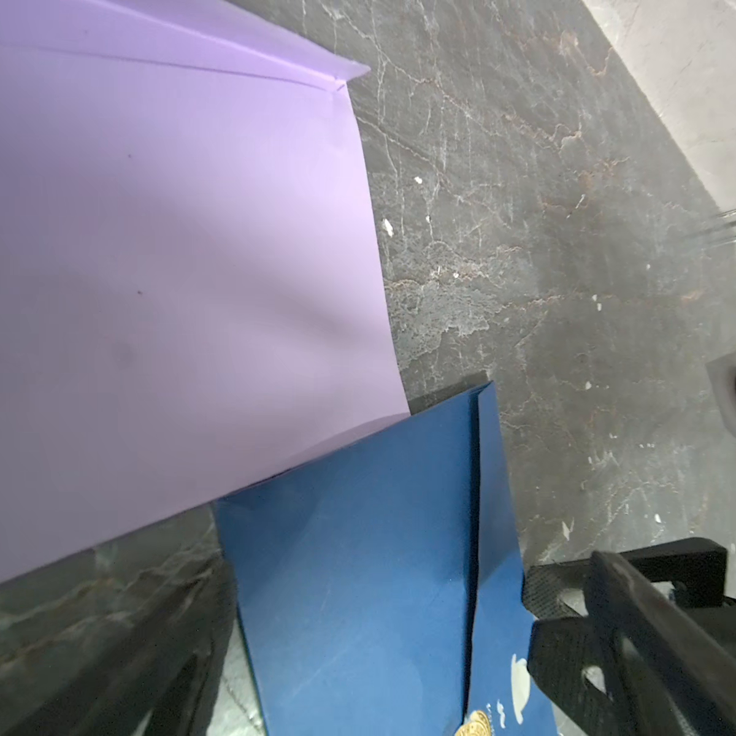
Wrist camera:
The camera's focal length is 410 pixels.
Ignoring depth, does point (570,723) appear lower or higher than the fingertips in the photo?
Point (570,723) is lower in the photo.

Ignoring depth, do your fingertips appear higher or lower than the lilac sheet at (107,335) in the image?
In the image, the fingertips appear lower than the lilac sheet at (107,335).

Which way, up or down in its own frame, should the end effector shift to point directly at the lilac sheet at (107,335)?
It's up in the gripper's frame.

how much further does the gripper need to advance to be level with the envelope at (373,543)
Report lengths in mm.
Still 25 mm.

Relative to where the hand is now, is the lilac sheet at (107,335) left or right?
Left.

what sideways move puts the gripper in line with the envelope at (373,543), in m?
0.012 m to the left, roughly.

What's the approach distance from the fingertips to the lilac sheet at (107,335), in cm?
Something like 1.6 cm.

